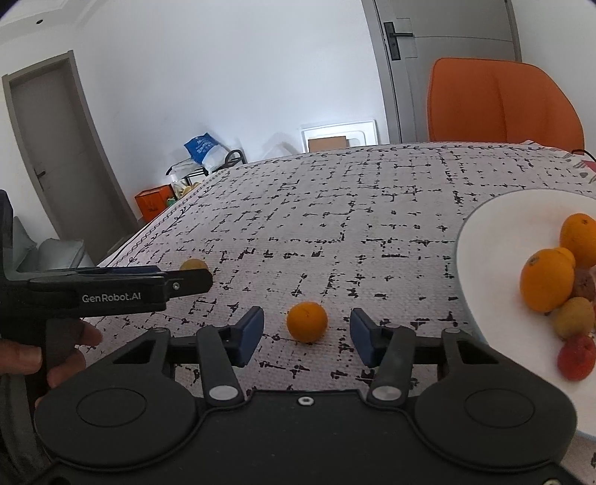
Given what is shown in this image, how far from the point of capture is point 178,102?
1.727 meters

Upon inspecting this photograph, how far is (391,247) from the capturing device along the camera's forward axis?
21.6 centimetres

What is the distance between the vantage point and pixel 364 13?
1.093 m

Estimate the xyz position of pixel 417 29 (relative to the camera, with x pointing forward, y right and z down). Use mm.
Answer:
(1066, 596, -1165)

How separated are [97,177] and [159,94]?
3.317 feet

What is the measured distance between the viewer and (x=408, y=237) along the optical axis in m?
0.220

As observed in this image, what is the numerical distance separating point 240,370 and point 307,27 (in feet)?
5.631

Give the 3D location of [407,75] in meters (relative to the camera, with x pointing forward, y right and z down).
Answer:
(1.255, 0.558, -0.939)

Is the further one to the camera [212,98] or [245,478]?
[212,98]

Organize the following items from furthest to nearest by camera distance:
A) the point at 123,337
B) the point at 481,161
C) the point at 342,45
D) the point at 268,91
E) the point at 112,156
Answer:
the point at 112,156, the point at 268,91, the point at 342,45, the point at 481,161, the point at 123,337

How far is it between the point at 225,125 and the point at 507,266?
6.437 feet

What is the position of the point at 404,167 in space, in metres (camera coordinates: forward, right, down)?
(0.335, 0.128, -0.102)

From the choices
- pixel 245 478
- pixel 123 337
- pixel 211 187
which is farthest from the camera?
pixel 211 187

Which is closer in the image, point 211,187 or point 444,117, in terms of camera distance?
point 211,187

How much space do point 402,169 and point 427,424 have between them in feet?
1.095

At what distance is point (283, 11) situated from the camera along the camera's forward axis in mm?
1198

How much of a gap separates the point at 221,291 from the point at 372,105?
1.550 metres

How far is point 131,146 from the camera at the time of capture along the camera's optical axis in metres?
2.057

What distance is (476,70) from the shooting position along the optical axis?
1.655 feet

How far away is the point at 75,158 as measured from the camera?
1756 mm

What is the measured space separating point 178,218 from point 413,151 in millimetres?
372

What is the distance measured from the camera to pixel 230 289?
0.225 metres

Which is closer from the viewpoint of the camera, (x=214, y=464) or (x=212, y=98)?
(x=214, y=464)
